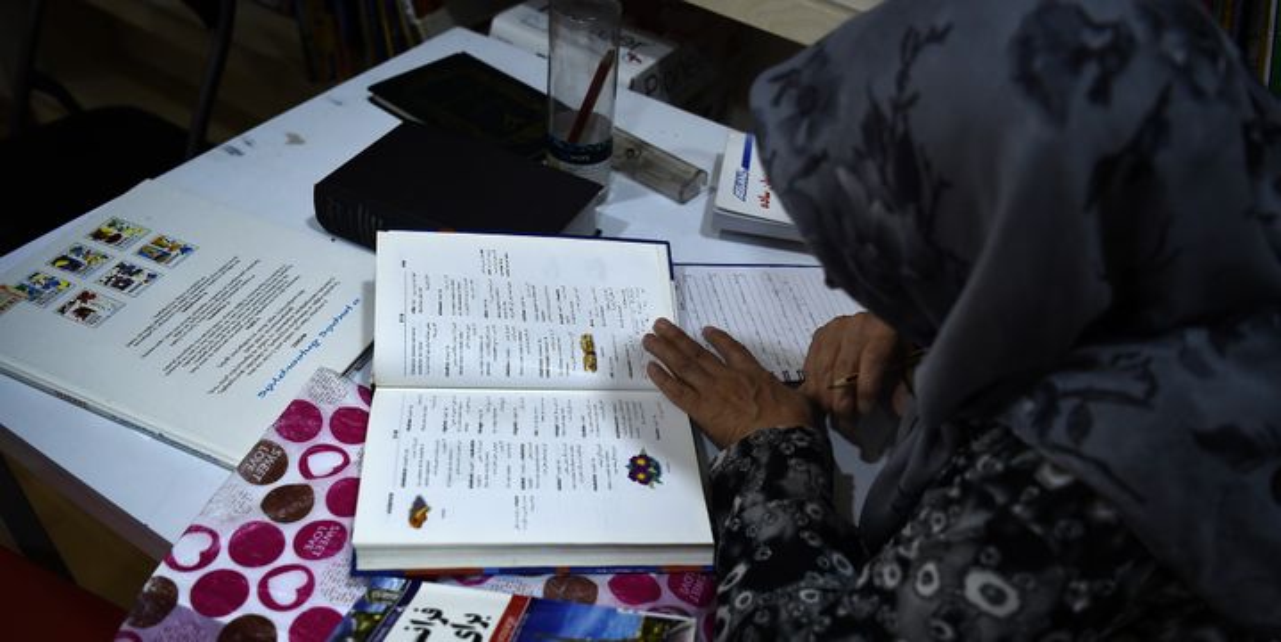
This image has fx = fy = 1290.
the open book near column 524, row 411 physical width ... 263 mm
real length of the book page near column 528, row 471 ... 234 mm
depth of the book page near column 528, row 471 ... 905 mm
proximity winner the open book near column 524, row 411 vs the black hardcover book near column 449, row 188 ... the open book
